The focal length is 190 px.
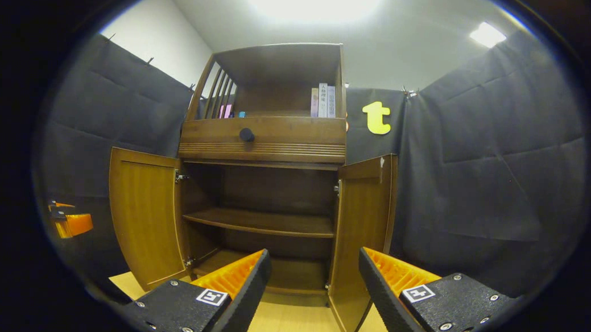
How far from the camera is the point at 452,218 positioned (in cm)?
53.3

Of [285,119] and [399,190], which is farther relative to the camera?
[399,190]

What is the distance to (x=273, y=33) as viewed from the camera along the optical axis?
4.251 feet

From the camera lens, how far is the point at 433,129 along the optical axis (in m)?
0.79

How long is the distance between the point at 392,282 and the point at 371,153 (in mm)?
1172

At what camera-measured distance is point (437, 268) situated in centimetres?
49.9

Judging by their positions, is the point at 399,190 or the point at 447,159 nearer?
the point at 447,159

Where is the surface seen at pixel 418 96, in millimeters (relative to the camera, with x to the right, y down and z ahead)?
(834, -557, 960)

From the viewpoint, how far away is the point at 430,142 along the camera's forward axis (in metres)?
0.80

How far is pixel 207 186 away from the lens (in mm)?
694

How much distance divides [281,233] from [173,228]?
365mm

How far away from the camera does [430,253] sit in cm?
58.0

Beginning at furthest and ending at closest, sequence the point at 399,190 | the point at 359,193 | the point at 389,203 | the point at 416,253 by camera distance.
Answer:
1. the point at 399,190
2. the point at 416,253
3. the point at 359,193
4. the point at 389,203

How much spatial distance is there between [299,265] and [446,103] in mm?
1181

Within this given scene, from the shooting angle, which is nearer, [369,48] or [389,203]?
[389,203]

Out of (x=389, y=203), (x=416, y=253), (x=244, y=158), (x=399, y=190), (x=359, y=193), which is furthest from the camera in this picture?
(x=399, y=190)

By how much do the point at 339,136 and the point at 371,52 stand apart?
4.144ft

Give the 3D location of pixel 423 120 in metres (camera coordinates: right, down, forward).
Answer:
(0.780, -0.330, 0.892)

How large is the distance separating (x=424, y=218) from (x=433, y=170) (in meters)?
0.29

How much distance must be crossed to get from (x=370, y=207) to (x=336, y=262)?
0.956 feet

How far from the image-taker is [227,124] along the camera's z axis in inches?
21.08

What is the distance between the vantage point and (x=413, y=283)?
67mm

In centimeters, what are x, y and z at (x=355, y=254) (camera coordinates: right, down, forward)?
(11.4, 19.8, 30.4)
